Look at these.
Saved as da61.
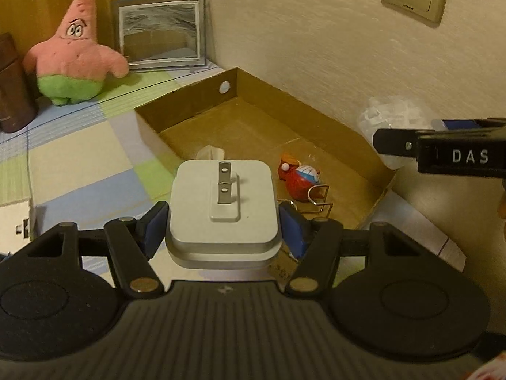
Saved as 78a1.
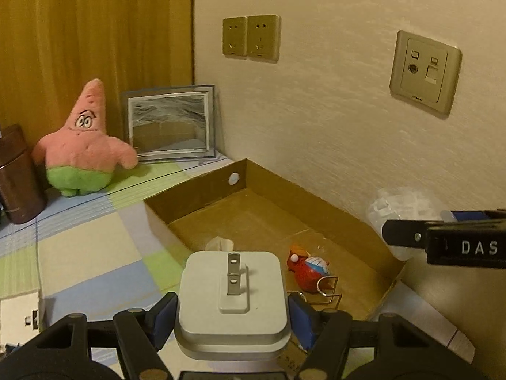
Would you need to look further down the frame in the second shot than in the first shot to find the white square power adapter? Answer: yes
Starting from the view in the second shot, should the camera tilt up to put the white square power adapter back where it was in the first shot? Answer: no
